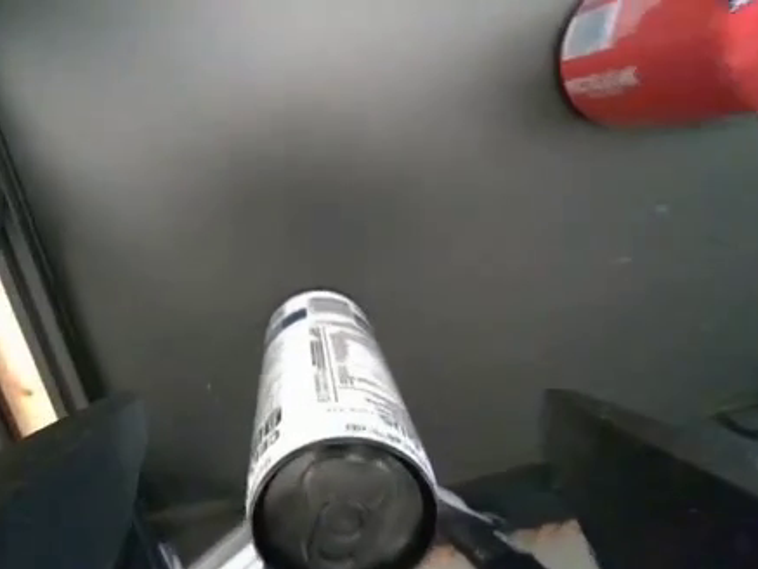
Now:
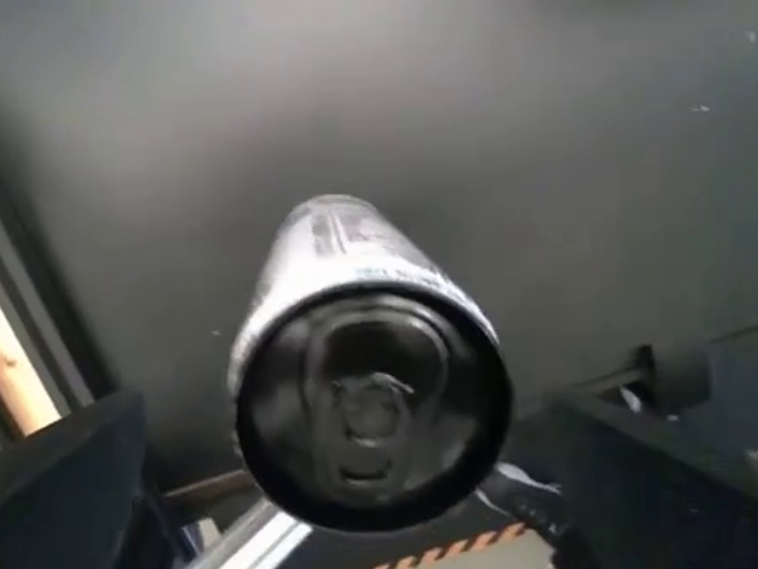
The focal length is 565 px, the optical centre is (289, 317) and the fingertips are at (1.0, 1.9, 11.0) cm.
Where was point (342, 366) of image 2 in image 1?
[326, 489]
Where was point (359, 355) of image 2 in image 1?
[339, 482]
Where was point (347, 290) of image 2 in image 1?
[337, 441]
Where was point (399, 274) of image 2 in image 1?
[374, 433]
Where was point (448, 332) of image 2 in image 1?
[400, 472]
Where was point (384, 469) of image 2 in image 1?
[347, 555]
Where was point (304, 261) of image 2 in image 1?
[305, 397]
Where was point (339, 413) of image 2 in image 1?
[321, 517]
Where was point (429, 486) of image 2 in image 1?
[377, 568]
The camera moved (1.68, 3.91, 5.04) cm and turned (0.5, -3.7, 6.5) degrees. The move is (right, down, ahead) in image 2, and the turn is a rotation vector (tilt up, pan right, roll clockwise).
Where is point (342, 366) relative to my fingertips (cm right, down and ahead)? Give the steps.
In image 1: (326, 489)
Lens distortion: small
Corrected for the turn = (326, 489) rotated by (-0.5, 3.7, -6.5) degrees = (383, 488)
Disparity in y = 488 - 366 = 122 px
Pixels from centre = 488 - 317 = 171 px
Depth = (focal length * move down - pixels from centre * move ahead) / disparity = (565 * 3.91 - 171 * 5.04) / 122 = (2209.15 - 861.84) / 122 = 1347.31 / 122 = 11.0 cm
Right of the camera = (x - centre x) * depth / focal length = (342 - 289) * 11.0 / 565 = 1.0 cm
Down from the camera = (y - centre y) * depth / focal length = (366 - 317) * 11.0 / 565 = 1.0 cm
Offset = (right, down, depth) - fingertips = (1.0, 1.0, 11.0) - (1.0, 1.9, 11.0) = (0.0, -0.9, 0.0) cm
Between the fingers? yes
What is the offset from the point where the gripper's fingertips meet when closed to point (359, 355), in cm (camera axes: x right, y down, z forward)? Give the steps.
In image 1: (339, 482)
Lens distortion: small
Corrected for the turn = (339, 482) rotated by (-0.5, 3.7, -6.5) degrees = (395, 480)
Disparity in y = 480 - 355 = 125 px
Pixels from centre = 480 - 317 = 163 px
Depth = (focal length * move down - pixels from centre * move ahead) / disparity = (565 * 3.91 - 163 * 5.04) / 125 = (2209.15 - 821.52) / 125 = 1387.63 / 125 = 11.1 cm
Right of the camera = (x - centre x) * depth / focal length = (359 - 289) * 11.1 / 565 = 1.4 cm
Down from the camera = (y - centre y) * depth / focal length = (355 - 317) * 11.1 / 565 = 0.7 cm
Offset = (right, down, depth) - fingertips = (1.4, 0.7, 11.1) - (1.0, 1.9, 11.0) = (0.4, -1.2, 0.1) cm
Between the fingers? maybe
